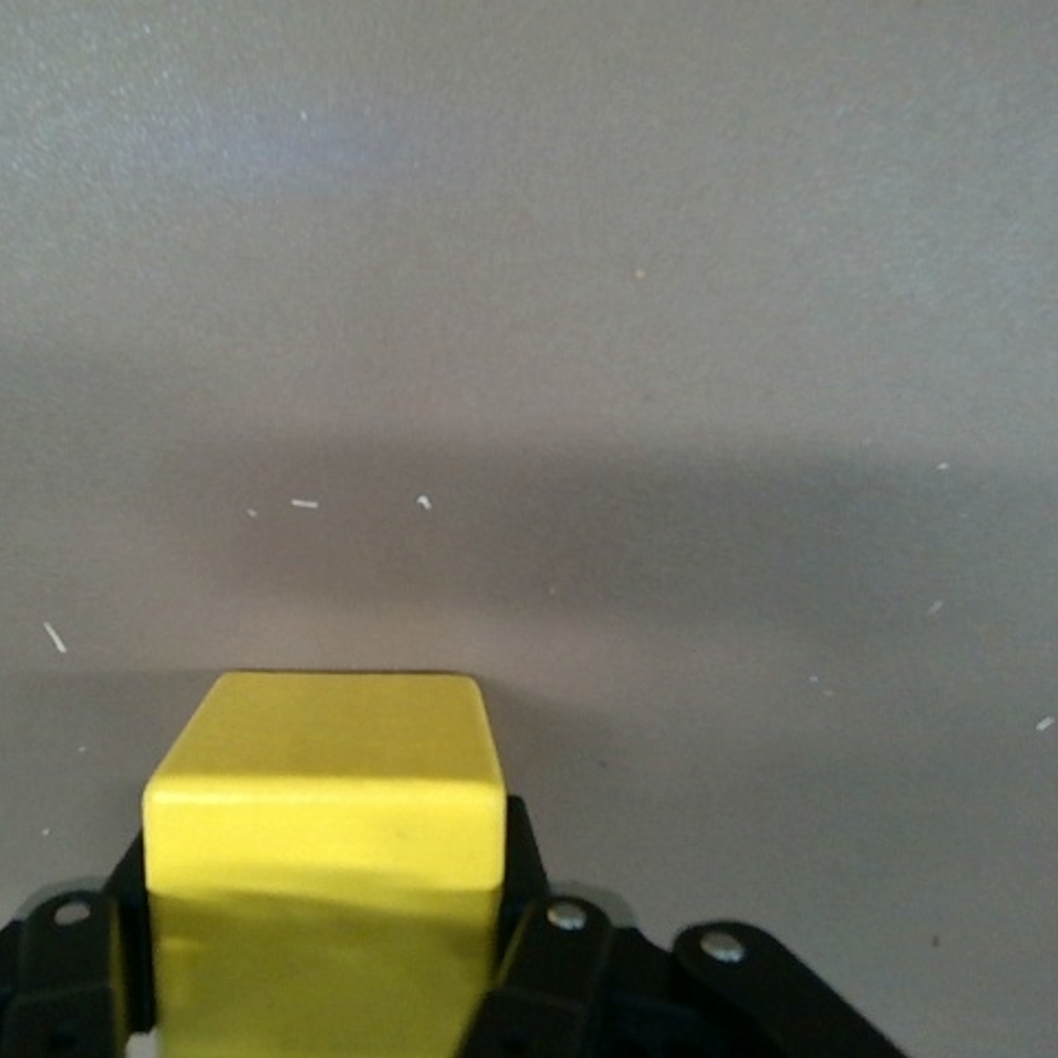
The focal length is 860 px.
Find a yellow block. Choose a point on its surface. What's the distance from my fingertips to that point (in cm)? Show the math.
Where the fingertips would meet: at (348, 843), depth ≈ 16.4 cm
Yellow block: at (327, 810), depth ≈ 12.1 cm
Forward = object depth − fingertip depth = 12.1 − 16.4 = -4.3 cm
Right of the fingertips ≈ 0.0 cm
Down from the fingertips ≈ -2.0 cm
Total distance = √(forward² + right² + down²) = √((-4.3)² + 0.0² + (-2.0)²) = 4.7 cm
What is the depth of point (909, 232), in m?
0.145
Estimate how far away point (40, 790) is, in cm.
16.9
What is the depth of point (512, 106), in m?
0.140
